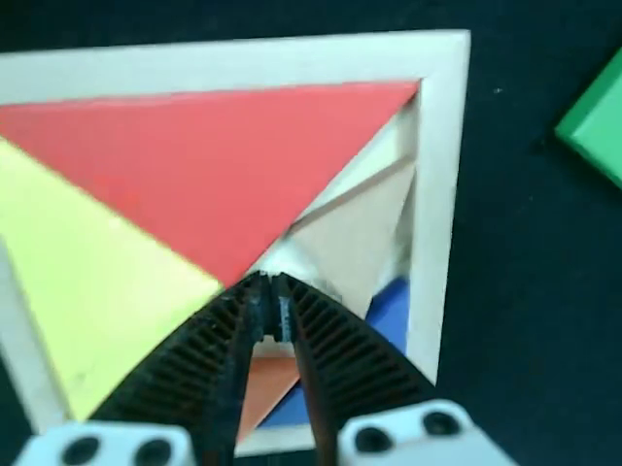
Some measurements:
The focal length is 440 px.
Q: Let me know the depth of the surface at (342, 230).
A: 4.7 in.
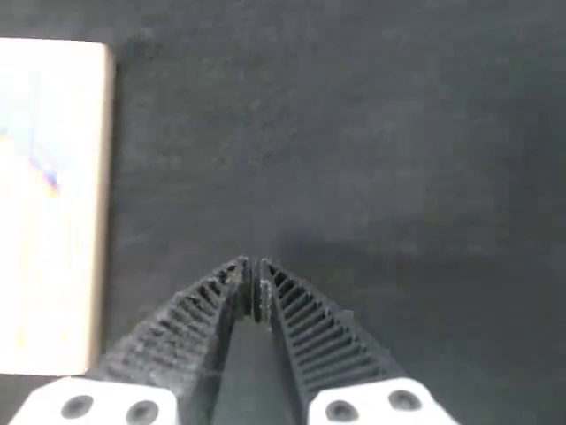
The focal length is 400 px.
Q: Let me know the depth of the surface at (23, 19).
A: 6.4 in.
